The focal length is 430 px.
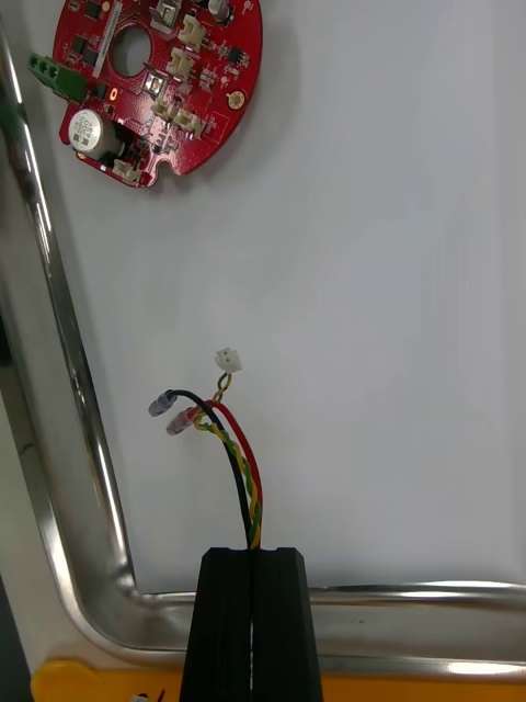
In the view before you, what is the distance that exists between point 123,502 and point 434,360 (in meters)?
0.165

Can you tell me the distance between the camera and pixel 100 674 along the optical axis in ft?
0.845

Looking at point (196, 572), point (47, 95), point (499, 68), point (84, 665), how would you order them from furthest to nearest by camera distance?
point (84, 665), point (196, 572), point (47, 95), point (499, 68)

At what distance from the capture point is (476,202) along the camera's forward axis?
6.41 inches

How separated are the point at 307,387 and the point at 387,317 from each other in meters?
0.045

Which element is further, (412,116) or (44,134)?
(44,134)

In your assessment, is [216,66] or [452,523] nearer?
[216,66]

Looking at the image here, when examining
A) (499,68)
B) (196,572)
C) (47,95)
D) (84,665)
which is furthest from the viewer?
(84,665)

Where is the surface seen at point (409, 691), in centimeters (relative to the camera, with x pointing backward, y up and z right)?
(-21.6, -17.2, 7.9)

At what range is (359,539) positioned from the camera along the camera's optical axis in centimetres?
20.3

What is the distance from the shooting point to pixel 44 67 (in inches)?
6.40

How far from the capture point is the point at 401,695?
0.706ft

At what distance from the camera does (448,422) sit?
0.184 metres

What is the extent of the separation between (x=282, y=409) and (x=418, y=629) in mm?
116

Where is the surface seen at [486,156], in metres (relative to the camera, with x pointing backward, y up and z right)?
(-0.159, 0.072, 0.086)

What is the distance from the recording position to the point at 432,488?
192 mm

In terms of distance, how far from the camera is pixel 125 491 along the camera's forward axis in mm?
219

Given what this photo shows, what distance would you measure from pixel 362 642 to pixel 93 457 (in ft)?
0.492

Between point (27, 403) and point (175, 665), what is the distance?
0.143m

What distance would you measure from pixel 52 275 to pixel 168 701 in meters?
0.240

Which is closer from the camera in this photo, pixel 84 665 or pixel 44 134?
pixel 44 134

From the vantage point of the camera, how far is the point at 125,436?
0.211m

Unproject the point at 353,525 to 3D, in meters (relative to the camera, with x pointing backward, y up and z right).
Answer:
(-0.202, -0.082, 0.047)
